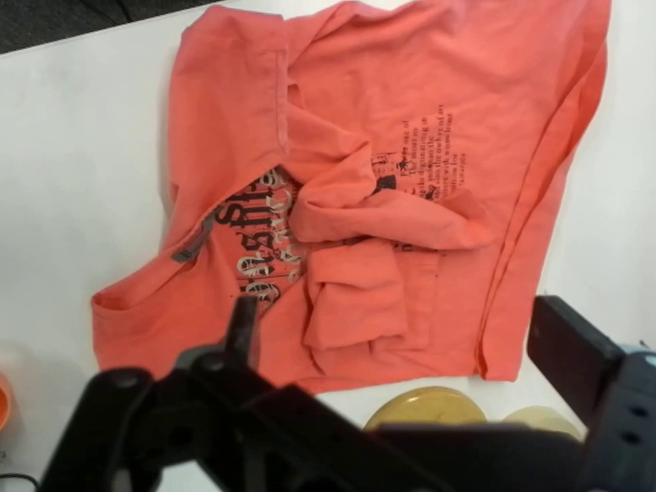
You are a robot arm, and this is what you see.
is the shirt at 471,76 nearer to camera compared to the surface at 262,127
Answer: No
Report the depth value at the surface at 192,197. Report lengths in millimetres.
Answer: I'd say 404 mm.
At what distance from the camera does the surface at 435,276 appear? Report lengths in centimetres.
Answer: The surface at 435,276 sits about 53.0 cm away.
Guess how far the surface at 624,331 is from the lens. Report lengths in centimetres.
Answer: It's roughly 62.7 cm from the lens.
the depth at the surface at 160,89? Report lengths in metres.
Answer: Somewhere near 0.420 m.
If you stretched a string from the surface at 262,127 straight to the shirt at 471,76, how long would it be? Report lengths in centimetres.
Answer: Estimated: 21.2 cm.
